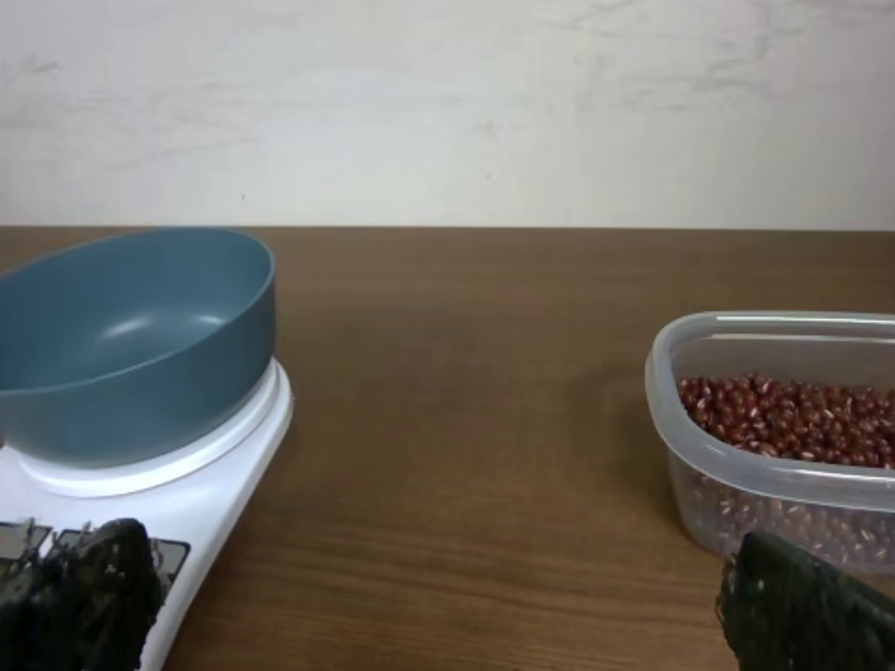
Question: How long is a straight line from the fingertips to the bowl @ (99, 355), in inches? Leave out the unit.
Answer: 13.6

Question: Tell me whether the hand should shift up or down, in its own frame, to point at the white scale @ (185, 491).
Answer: down

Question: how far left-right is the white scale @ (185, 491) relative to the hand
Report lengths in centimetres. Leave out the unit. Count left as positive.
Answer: 13.1

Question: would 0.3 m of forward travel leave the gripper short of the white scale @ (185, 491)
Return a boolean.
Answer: False

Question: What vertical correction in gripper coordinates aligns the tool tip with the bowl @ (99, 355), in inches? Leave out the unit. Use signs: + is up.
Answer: -3.6

